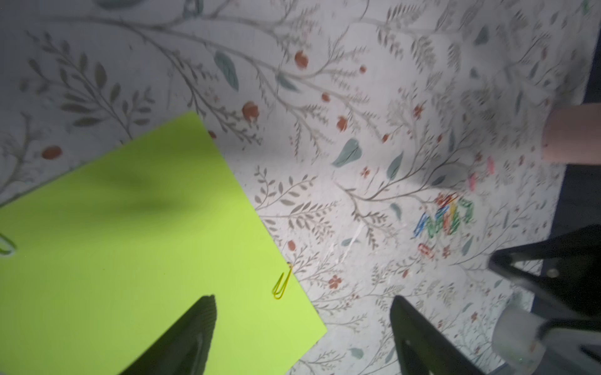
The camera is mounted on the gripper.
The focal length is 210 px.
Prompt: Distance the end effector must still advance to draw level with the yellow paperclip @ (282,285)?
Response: About 6.1 cm.

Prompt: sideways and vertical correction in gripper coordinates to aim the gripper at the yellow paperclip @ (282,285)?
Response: Move the gripper 1.5 cm left and 6.1 cm down.

